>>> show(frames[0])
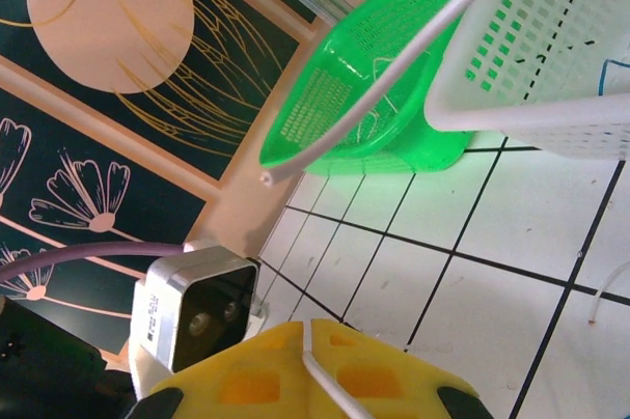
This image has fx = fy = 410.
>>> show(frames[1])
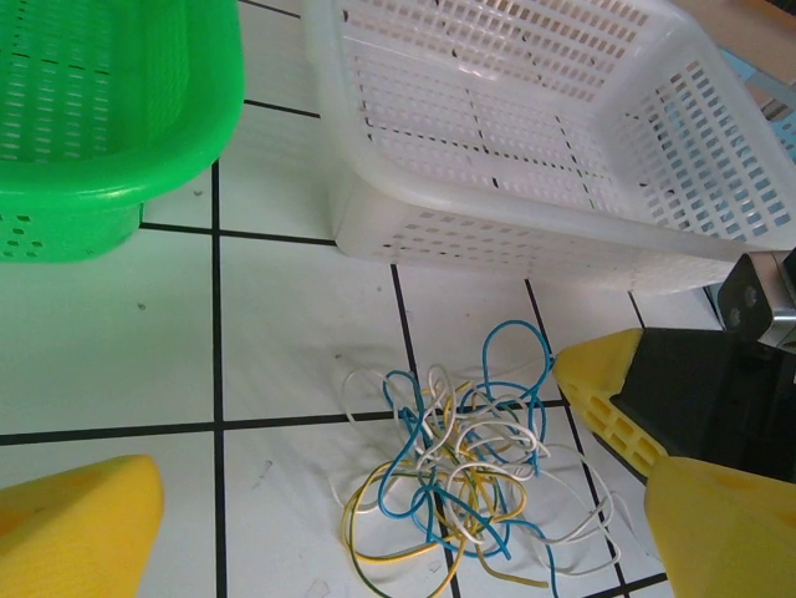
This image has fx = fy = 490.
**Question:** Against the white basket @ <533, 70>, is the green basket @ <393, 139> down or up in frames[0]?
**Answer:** down

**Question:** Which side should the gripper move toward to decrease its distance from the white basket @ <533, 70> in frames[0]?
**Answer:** right

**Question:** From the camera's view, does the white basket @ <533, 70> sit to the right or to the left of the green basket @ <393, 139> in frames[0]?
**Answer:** right

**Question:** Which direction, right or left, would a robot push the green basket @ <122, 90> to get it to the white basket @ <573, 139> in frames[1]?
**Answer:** right

